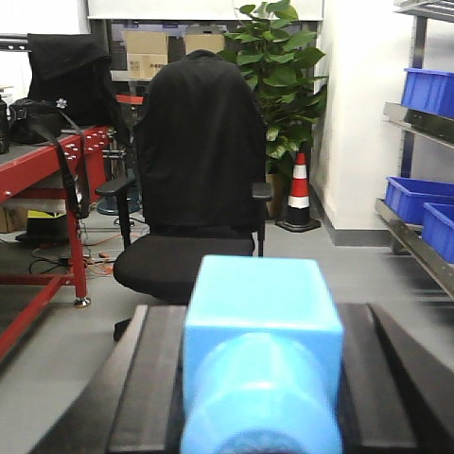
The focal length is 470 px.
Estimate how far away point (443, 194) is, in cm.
243.4
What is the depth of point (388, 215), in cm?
264.6
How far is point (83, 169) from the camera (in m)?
2.11
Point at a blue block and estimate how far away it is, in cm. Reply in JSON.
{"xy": [265, 330], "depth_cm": 8.1}
